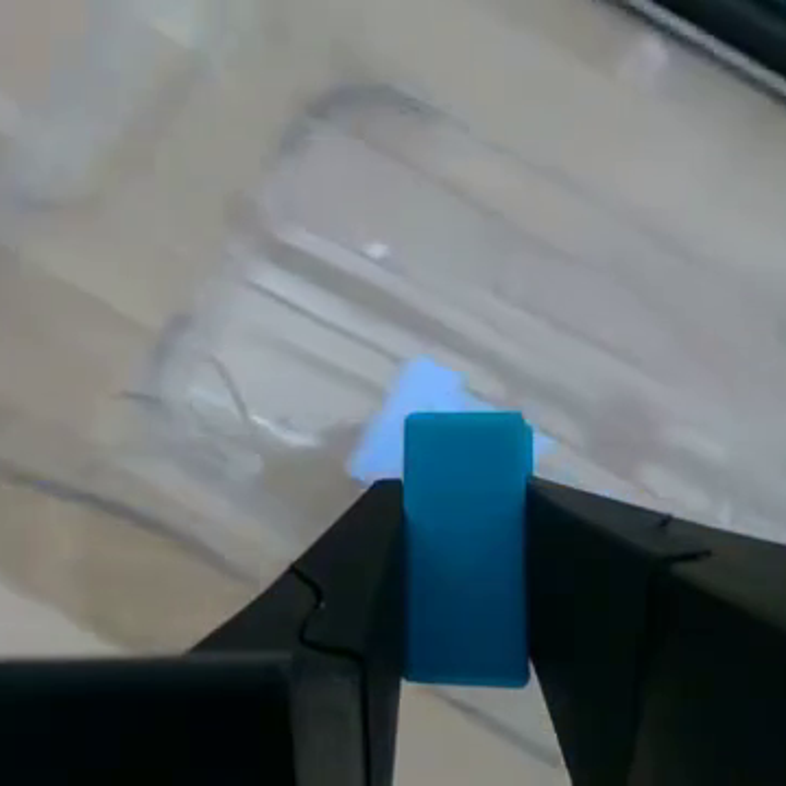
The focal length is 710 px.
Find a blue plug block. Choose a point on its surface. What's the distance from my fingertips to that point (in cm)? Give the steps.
Where the fingertips would meet: pixel (465, 513), depth ≈ 10.9 cm
Blue plug block: pixel (466, 446), depth ≈ 9.8 cm
Forward = object depth − fingertip depth = 9.8 − 10.9 = -1.1 cm
Right of the fingertips ≈ -0.1 cm
Down from the fingertips ≈ -1.1 cm
Straight-line distance = √(forward² + right² + down²) = √((-1.1)² + (-0.1)² + (-1.1)²) = 1.6 cm
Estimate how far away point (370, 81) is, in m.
0.253
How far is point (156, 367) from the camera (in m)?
0.238
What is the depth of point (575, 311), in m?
0.249
